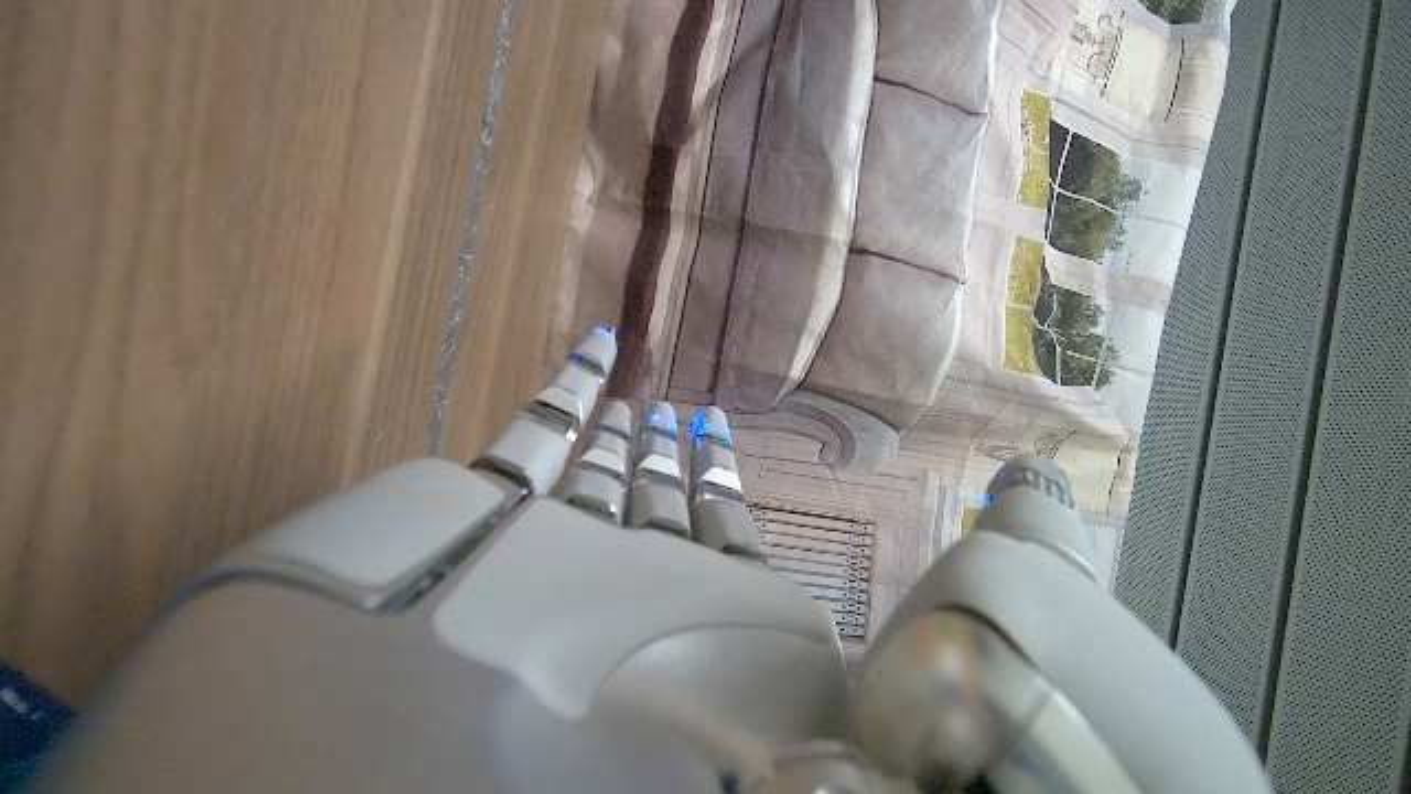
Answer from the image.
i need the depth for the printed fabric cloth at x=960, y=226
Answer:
Close to 56.4 centimetres.
